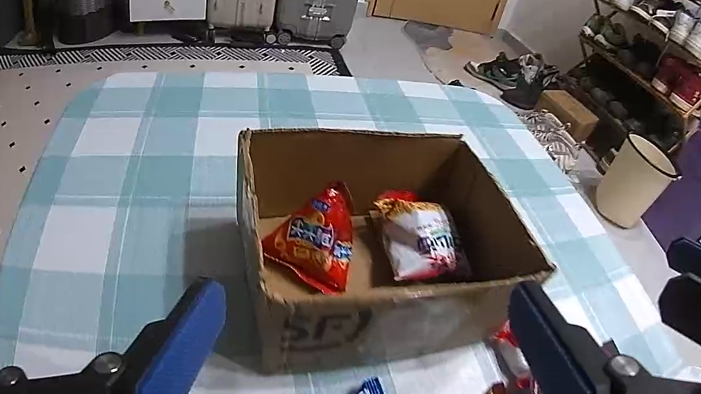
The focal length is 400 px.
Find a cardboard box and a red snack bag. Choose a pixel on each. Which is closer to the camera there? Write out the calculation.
Cardboard box: pixel (560, 102), depth ~ 150.4 cm
Red snack bag: pixel (311, 241), depth ~ 30.3 cm
Compare the depths: 30.3 < 150.4
Closer to the camera: red snack bag
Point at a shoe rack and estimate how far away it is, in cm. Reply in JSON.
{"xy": [681, 114], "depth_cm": 114.1}
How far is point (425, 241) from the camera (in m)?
0.324
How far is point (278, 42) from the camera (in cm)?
164.3
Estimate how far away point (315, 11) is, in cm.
158.9
